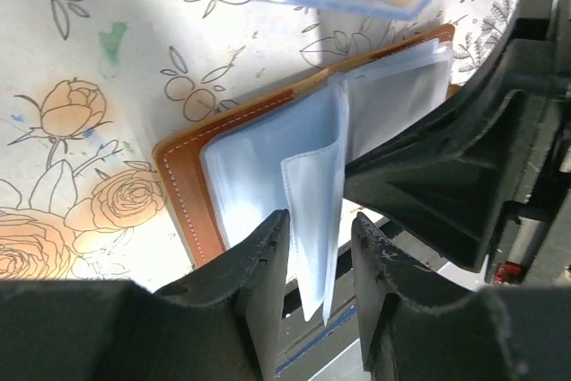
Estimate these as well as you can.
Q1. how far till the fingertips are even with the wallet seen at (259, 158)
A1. Approx. 2.1 centimetres

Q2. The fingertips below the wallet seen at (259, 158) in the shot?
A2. Yes

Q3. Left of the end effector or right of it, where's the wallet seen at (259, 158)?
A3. Left

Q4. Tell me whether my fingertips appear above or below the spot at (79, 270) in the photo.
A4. Above

